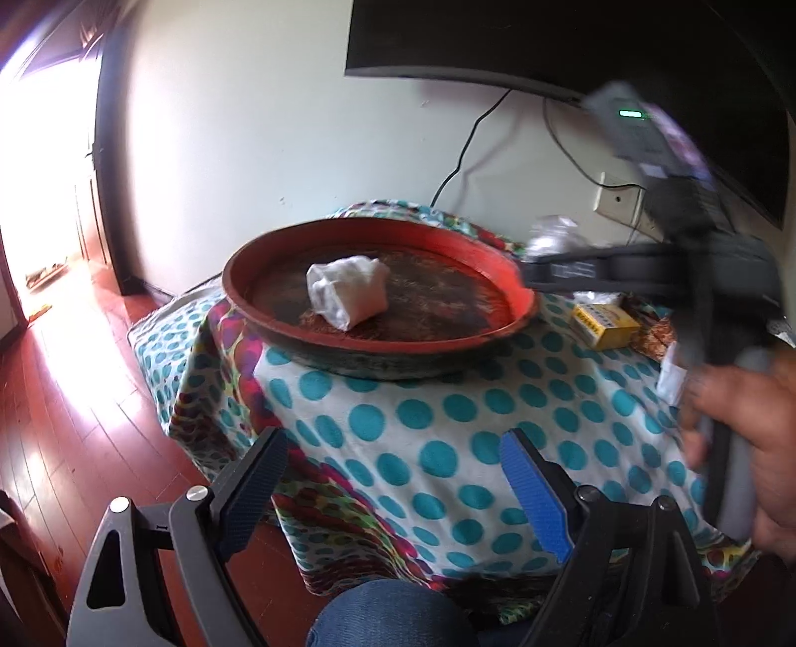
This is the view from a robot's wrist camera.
- which way does the tray located at x=478, y=249 need to move to get to the cloth located at x=348, y=291? left or right?
[1] right [2] left
- 2
- In comparison to the cloth located at x=348, y=291, how is the tray located at x=478, y=249 placed relative to the camera: farther or closer?
[1] closer [2] farther
- 2
- Does the cloth located at x=348, y=291 span more than 10 centimetres in width?
[1] No [2] Yes
- 1
